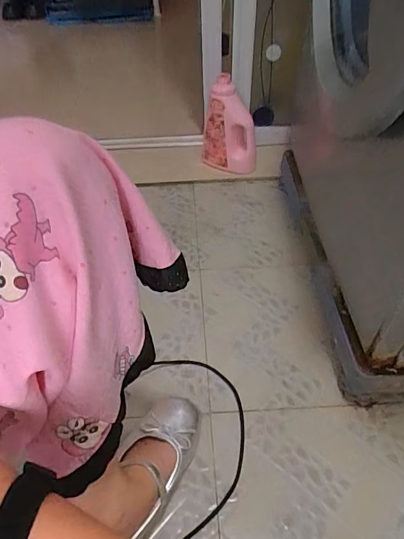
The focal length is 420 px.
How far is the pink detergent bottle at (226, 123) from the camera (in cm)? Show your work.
Edge pixels: (229, 74), (224, 171)
Actual span ≈ 22.6 cm
Apparent span = √((229 − 224)² + (171 − 74)²) = 97 px
Depth = focal length × actual span / apparent span = 420 × 22.6 / 97 = 97.9 cm
